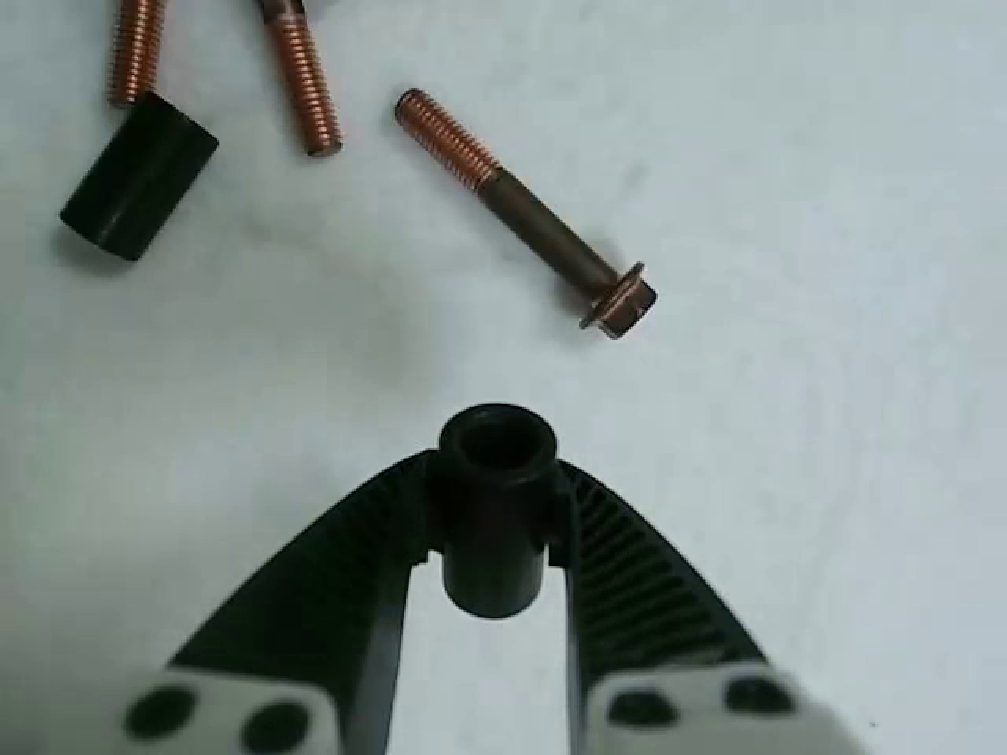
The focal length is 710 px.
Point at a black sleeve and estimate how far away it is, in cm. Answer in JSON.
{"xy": [499, 496], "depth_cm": 11.8}
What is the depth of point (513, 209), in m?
0.160
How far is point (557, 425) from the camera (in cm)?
17.2
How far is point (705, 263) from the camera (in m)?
0.173
